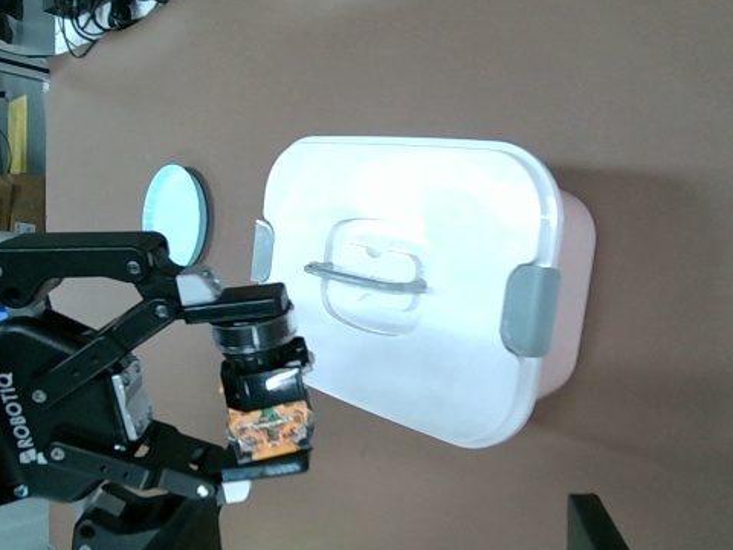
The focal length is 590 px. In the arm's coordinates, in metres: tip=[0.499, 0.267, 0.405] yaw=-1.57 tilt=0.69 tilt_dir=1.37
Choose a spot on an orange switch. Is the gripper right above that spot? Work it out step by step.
Orange switch: pixel (264, 408)
Where the gripper would land: (730, 364)
Gap right in the picture ≈ -0.098 m
Gap up in the picture ≈ 0.012 m, ignoring height (the point only appears below the landing spot because of the viewpoint)
Picture right, in the arm's axes = (cos(yaw), sin(yaw)) = (cos(-1.57), sin(-1.57)) = (0.001, -1.000)
Picture up, in the arm's axes = (-sin(yaw), cos(yaw)) = (1.000, 0.001)
Move = gap right × picture right + gap up × picture up = -0.098 × (0.001, -1.000) + 0.012 × (1.000, 0.001) = (0.012, 0.098) m
Goal = tip + move = (0.499, 0.267) + (0.012, 0.098) = (0.511, 0.365) m
Distance to move = √(0.012² + 0.098²) = 0.099 m
Lined up (within 0.02 m)? 0.099 ≥ 0.02, so no
